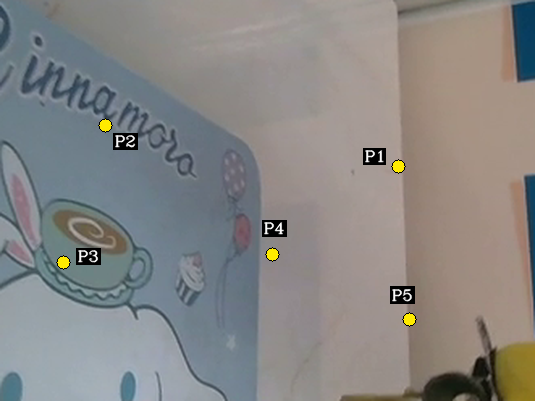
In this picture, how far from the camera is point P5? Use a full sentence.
The range from the camera to point P5 is 0.692 metres.
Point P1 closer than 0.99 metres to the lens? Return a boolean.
True
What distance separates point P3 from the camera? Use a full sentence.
The picture puts point P3 at a depth of 0.148 metres.
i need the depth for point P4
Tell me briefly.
Point P4 lies at roughly 0.400 metres from the camera.
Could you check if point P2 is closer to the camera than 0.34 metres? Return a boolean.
True
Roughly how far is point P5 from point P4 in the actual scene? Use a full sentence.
The straight-line distance between point P5 and point P4 is 0.345 metres.
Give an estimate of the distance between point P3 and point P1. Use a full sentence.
The distance from point P3 to point P1 is 0.565 metres.
